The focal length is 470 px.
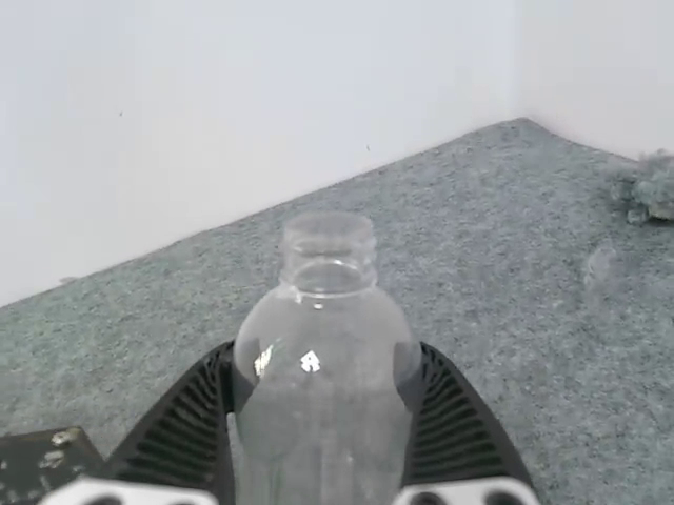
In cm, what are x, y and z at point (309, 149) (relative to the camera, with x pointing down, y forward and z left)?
(-11.6, 52.8, 4.2)

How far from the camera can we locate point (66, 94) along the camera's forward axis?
0.41 metres

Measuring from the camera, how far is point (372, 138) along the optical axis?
0.55 metres

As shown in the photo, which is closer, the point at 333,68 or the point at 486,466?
the point at 486,466

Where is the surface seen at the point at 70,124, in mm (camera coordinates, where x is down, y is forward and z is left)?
(-115, 425, 247)

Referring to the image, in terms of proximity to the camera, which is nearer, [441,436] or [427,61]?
[441,436]

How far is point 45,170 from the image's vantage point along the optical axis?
435 millimetres

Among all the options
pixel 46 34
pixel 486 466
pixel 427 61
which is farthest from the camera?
pixel 427 61

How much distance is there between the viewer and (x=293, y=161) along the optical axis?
52.6cm

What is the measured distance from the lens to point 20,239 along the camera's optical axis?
454 millimetres

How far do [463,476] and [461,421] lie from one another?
0.042 feet

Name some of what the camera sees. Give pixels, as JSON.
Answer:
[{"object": "bottle", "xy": [321, 389]}]

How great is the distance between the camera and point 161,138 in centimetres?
46.2

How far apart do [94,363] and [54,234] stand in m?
0.17

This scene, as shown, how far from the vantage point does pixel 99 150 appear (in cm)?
44.5

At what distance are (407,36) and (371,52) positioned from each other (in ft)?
0.14

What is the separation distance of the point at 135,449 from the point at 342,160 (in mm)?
488

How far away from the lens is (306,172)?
21.27 inches
